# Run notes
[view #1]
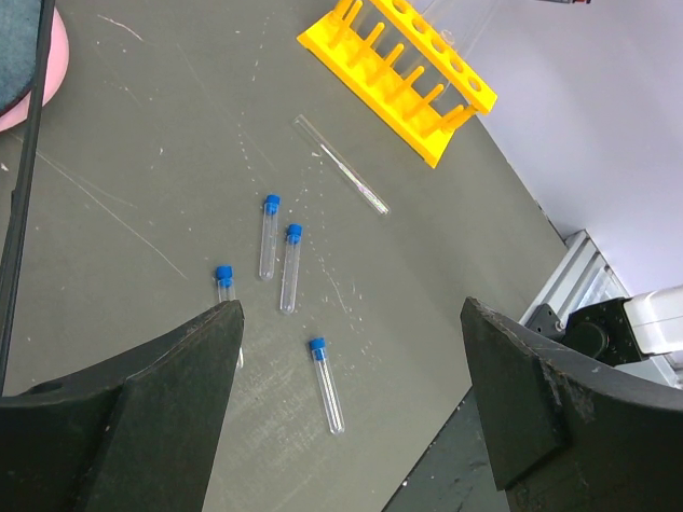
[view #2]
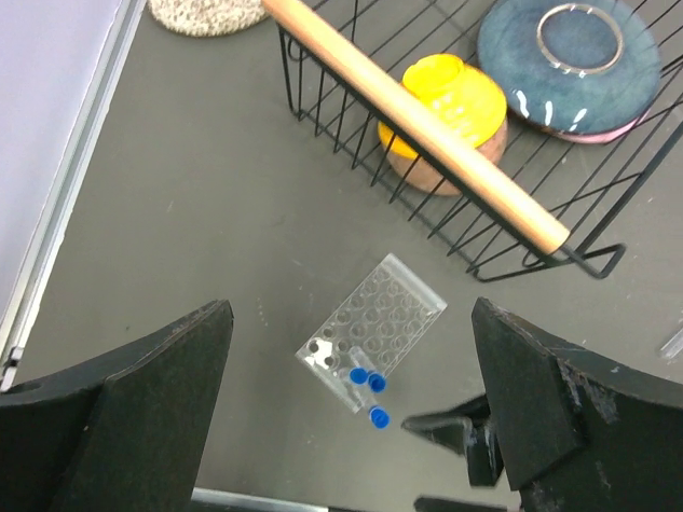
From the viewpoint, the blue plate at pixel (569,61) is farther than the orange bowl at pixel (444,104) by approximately 6.9 cm.
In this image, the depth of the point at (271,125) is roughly 46.4 cm.
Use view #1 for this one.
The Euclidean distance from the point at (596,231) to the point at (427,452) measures 51.2 cm.
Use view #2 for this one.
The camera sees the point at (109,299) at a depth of 40.6 cm.
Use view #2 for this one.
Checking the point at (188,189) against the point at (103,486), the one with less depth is the point at (103,486).
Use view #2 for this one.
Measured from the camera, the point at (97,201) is 42.7 cm away.
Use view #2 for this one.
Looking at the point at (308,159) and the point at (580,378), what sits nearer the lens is the point at (580,378).
